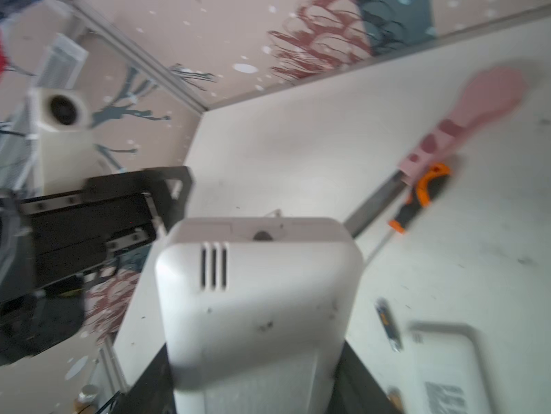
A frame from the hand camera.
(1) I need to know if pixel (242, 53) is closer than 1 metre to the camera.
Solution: yes
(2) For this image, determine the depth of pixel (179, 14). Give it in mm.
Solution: Along the camera's viewing axis, pixel (179, 14) is 464 millimetres out.
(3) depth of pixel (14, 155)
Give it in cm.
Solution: Pixel (14, 155) lies at roughly 44.8 centimetres from the camera.
